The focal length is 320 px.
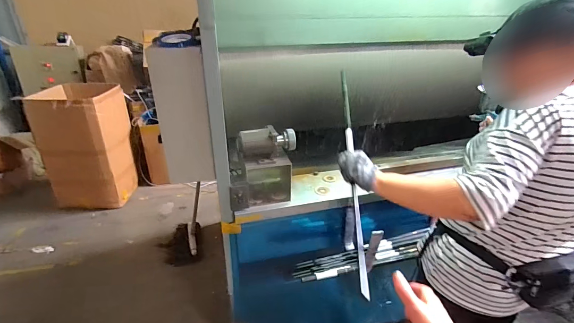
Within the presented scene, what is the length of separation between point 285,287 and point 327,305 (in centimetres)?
21.7

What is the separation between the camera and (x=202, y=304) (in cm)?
161.1

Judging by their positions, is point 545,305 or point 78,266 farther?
point 78,266

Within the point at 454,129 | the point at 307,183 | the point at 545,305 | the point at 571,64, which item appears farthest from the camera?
the point at 454,129

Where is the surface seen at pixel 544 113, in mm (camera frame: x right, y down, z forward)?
(520, -96, 638)

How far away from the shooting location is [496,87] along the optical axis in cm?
83.3

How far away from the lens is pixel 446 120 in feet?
5.711

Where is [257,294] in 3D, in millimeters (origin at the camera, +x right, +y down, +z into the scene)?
(-139, 623, 1485)

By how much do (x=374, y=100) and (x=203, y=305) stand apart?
4.482ft

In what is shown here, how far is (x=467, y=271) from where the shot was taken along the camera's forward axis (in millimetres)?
813

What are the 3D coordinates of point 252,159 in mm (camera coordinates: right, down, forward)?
(-110, -8, 1009)

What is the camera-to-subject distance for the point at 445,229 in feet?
2.858

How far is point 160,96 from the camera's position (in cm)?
85.2

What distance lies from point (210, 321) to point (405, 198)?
125.0 centimetres

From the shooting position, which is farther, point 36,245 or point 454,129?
point 36,245

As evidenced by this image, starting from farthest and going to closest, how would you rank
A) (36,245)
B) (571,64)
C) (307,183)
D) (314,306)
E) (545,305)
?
(36,245)
(314,306)
(307,183)
(545,305)
(571,64)

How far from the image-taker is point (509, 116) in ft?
2.218

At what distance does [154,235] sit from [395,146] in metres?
1.631

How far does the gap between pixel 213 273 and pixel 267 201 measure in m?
0.917

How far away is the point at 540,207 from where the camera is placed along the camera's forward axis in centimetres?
68.2

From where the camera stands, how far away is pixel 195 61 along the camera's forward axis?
0.838 metres

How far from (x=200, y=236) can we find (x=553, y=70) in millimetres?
1856

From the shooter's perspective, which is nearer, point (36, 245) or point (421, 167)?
point (421, 167)
